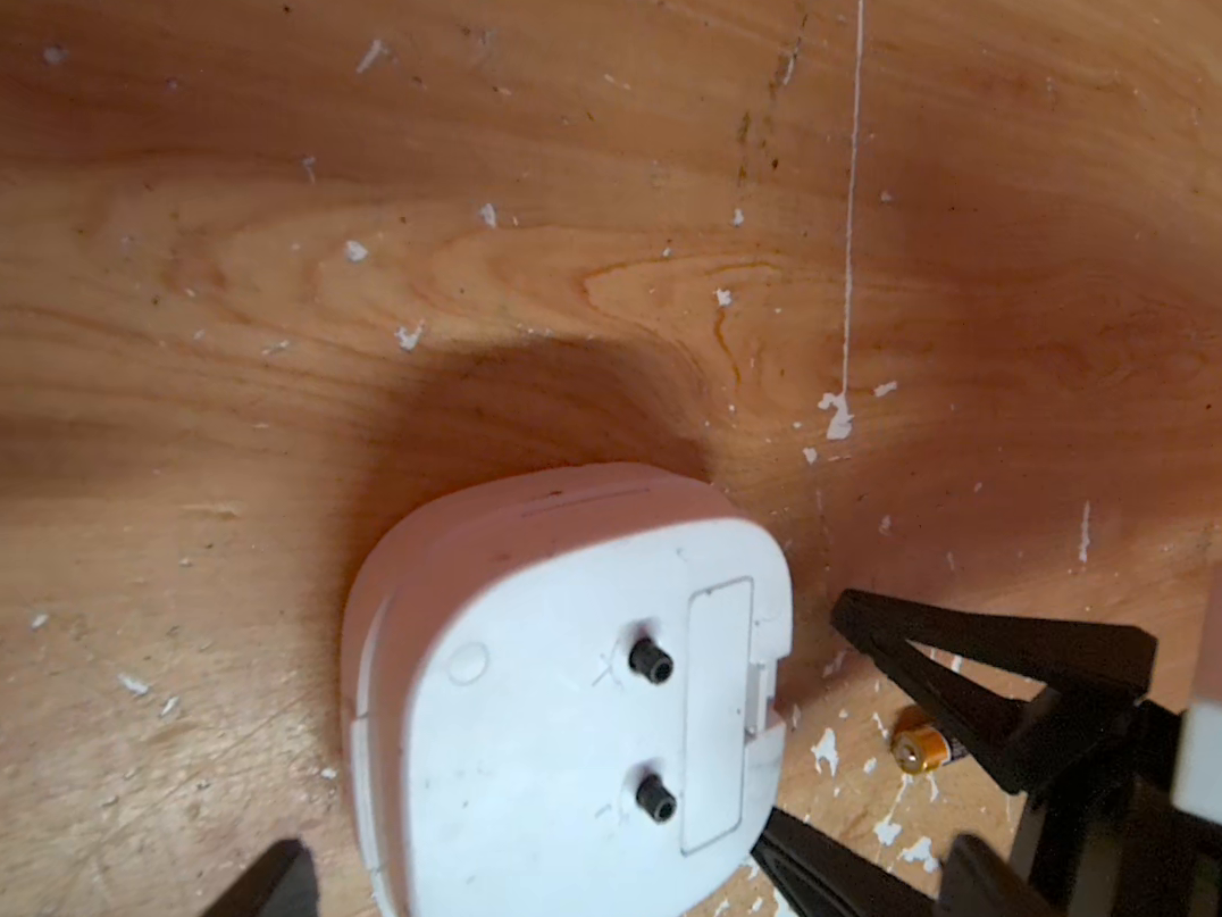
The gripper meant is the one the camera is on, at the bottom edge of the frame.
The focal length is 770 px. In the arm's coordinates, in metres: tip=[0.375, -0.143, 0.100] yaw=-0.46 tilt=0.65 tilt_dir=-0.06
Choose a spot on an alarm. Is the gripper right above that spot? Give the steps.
Alarm: at (561, 741)
Where the gripper would land: (485, 719)
Error right in the picture ≈ 0.014 m
Error up in the picture ≈ -0.010 m
Picture right, in the arm's axes = (cos(yaw), sin(yaw)) = (cos(-0.46), sin(-0.46)) = (0.896, -0.444)
Picture up, in the arm's axes = (-sin(yaw), cos(yaw)) = (0.444, 0.896)
Move = error right × picture right + error up × picture up = 0.014 × (0.896, -0.444) + (-0.010) × (0.444, 0.896) = (0.008, -0.015) m
Target = tip + move = (0.375, -0.143) + (0.008, -0.015) = (0.383, -0.158) m
Distance to move = √(0.008² + (-0.015)²) = 0.017 m
Lined up (within 0.02 m)? 0.017 < 0.02, so yes
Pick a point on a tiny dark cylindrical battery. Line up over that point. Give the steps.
Tiny dark cylindrical battery: at (922, 752)
Where the gripper would land: (485, 719)
Error right in the picture ≈ 0.173 m
Error up in the picture ≈ -0.087 m
Picture right, in the arm's axes = (cos(yaw), sin(yaw)) = (cos(-0.46), sin(-0.46)) = (0.896, -0.444)
Picture up, in the arm's axes = (-sin(yaw), cos(yaw)) = (0.444, 0.896)
Move = error right × picture right + error up × picture up = 0.173 × (0.896, -0.444) + (-0.087) × (0.444, 0.896) = (0.116, -0.155) m
Target = tip + move = (0.375, -0.143) + (0.116, -0.155) = (0.491, -0.298) m
Distance to move = √(0.116² + (-0.155)²) = 0.194 m
Lined up before the move (within 0.02 m)? 0.194 ≥ 0.02, so no
